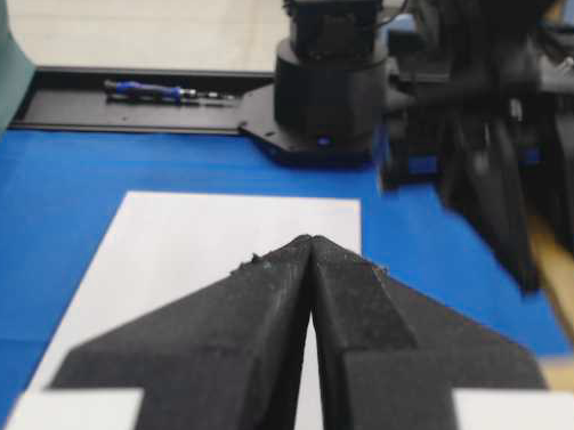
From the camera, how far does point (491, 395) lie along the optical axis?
0.062 meters

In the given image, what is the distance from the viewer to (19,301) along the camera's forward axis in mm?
114

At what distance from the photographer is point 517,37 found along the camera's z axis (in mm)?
366

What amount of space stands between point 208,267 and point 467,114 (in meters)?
0.286

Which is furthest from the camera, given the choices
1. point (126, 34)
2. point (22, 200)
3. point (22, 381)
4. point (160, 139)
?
point (126, 34)

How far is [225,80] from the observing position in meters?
0.930

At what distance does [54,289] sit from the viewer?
0.121 metres

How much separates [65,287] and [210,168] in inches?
24.72

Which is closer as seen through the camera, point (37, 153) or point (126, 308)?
point (126, 308)

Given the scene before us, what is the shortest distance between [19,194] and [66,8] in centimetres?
270.2

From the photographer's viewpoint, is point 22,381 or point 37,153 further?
point 37,153

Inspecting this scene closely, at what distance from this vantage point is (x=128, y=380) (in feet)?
0.219

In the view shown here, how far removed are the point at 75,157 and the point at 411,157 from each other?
45.1cm

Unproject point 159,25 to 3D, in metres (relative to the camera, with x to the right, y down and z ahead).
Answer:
(-0.518, -0.768, 2.975)

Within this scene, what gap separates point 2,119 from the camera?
0.798 m

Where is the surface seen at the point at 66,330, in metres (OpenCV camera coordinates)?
(-0.033, 0.017, 0.110)

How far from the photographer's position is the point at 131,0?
3.263 metres

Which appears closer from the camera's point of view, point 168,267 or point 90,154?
point 168,267

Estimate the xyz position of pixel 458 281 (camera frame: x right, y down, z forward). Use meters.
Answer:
(0.138, 0.053, 0.583)

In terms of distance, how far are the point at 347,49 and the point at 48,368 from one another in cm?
65.9

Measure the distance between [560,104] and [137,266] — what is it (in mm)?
286

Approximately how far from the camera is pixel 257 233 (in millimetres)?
639

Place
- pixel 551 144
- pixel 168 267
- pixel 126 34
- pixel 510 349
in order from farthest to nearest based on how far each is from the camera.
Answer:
pixel 126 34 > pixel 168 267 > pixel 551 144 > pixel 510 349
